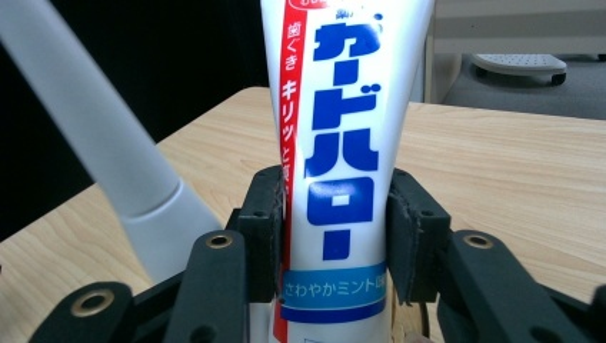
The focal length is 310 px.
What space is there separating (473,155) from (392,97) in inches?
9.62

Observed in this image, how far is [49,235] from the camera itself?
32.1 cm

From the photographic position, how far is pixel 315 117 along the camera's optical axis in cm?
9.0

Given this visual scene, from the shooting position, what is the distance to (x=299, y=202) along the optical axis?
8.8cm

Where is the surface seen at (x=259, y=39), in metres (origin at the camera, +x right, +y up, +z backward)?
(-0.180, 0.569, -1.322)

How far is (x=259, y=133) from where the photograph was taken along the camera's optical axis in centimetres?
40.6

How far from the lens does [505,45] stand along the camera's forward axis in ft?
3.65

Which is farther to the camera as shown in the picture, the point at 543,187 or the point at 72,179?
the point at 72,179

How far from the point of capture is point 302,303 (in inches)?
3.37

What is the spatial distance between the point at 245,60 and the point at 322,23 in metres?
1.37

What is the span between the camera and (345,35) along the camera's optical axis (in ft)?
0.29

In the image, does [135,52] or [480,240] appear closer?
[480,240]

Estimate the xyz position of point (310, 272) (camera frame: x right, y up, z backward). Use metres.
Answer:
(0.003, -0.028, -0.085)

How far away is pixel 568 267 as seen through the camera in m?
0.19

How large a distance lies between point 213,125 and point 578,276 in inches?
16.56

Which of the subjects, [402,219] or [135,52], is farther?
[135,52]

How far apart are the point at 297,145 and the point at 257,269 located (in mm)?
36
